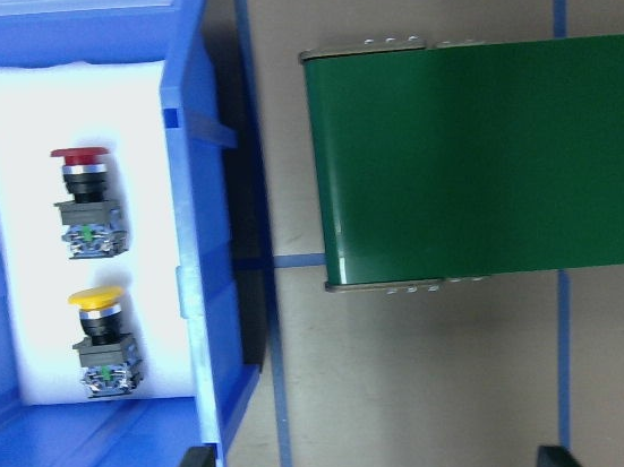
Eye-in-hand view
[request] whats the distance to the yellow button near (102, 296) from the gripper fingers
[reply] ~28.8 cm.
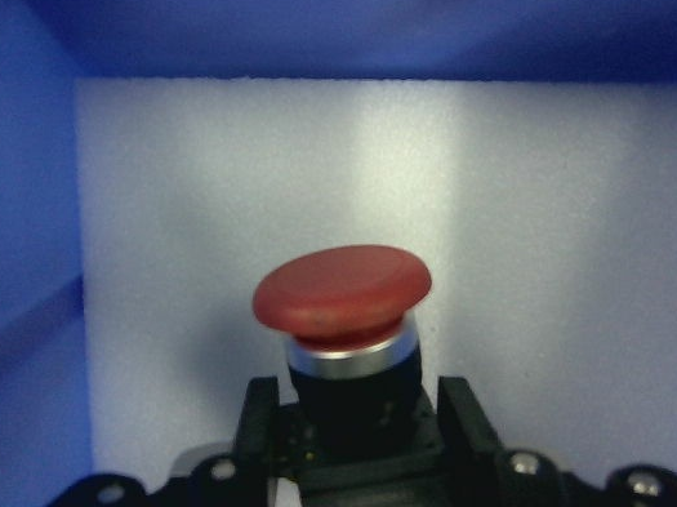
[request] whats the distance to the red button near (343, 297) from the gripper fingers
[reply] ~4.7 cm.
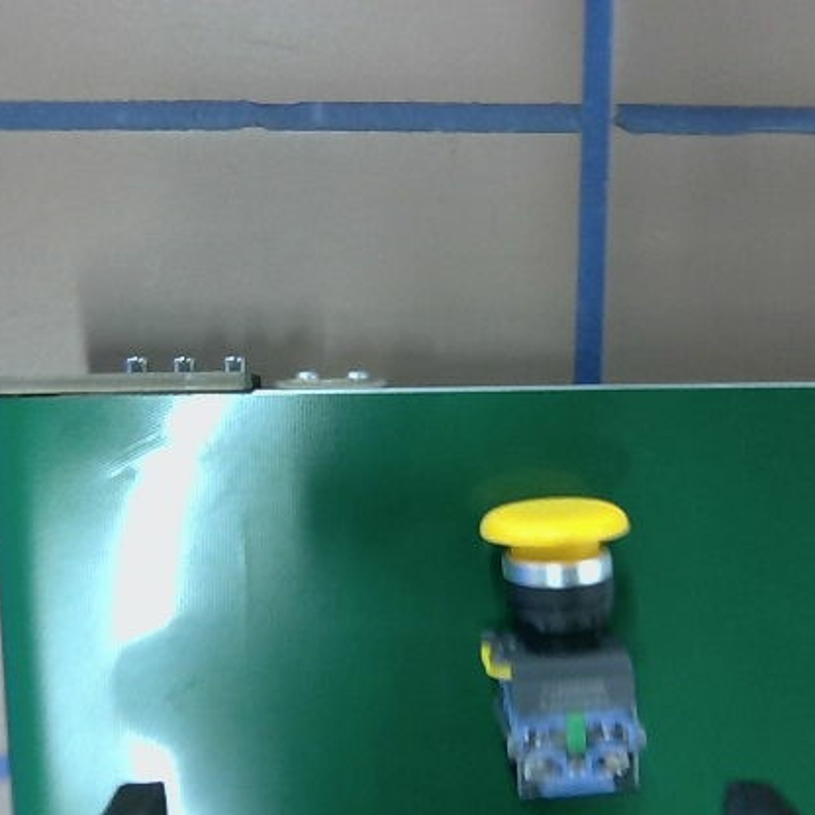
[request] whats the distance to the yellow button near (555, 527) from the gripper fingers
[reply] ~11.3 cm.
